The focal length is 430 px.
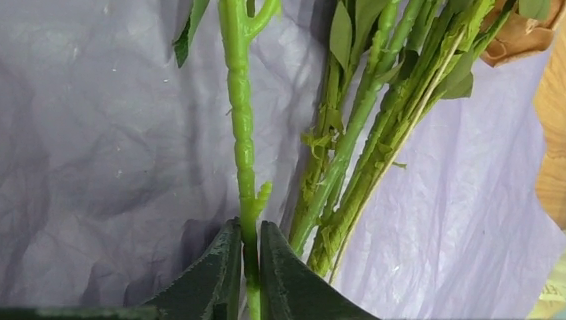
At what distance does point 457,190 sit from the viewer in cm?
25.7

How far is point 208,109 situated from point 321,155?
0.047 m

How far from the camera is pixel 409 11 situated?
0.149m

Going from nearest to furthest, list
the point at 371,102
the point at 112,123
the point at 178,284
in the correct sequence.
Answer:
the point at 178,284
the point at 112,123
the point at 371,102

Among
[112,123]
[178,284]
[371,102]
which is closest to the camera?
[178,284]

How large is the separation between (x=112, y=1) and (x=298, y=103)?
0.243ft

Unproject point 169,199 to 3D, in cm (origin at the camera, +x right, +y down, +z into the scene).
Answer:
(-3.4, 1.2, 12.7)

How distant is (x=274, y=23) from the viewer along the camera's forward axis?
14.8 centimetres

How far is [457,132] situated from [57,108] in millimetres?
210

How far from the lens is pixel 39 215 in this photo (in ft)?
0.326

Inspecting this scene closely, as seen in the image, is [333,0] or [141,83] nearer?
[141,83]

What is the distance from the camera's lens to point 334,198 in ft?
0.510

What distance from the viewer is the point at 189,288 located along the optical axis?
3.39 inches

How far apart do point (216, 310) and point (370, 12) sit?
0.379 feet

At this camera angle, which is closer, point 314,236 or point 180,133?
point 180,133

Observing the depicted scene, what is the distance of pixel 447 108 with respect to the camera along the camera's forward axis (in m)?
0.239

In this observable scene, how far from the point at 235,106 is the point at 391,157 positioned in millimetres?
59

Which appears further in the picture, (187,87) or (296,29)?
(296,29)

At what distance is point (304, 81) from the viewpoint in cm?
16.1

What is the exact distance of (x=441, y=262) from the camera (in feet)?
0.857

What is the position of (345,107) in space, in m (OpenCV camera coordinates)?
(0.024, -0.020, 0.169)

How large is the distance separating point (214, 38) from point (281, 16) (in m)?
0.029

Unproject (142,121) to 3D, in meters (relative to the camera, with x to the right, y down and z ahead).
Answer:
(-0.039, -0.011, 0.118)
